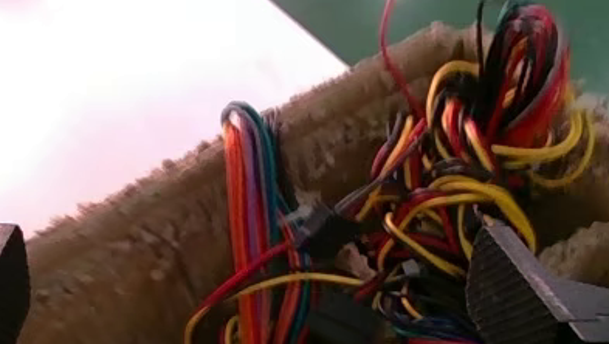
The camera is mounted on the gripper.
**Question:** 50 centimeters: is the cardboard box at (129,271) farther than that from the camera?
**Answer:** No.

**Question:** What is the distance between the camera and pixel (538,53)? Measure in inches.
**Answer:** Approximately 9.0 inches.

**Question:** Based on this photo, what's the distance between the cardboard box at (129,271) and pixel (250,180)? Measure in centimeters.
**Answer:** Approximately 6.5 centimeters.

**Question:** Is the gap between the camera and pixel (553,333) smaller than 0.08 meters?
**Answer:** No.

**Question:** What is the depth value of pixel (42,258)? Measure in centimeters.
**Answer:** Approximately 23.2 centimeters.

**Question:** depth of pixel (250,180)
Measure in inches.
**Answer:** Approximately 9.0 inches.

